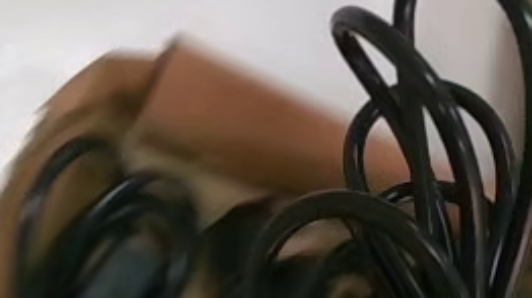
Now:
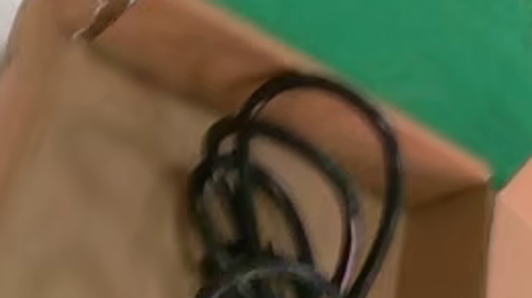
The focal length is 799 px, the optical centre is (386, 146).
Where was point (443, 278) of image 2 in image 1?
out of view
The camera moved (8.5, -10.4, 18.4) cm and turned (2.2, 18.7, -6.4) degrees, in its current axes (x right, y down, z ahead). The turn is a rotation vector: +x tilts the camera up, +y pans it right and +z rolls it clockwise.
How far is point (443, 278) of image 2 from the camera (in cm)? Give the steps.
In image 1: out of view, so can't triangulate
Depth ~ 35.7 cm
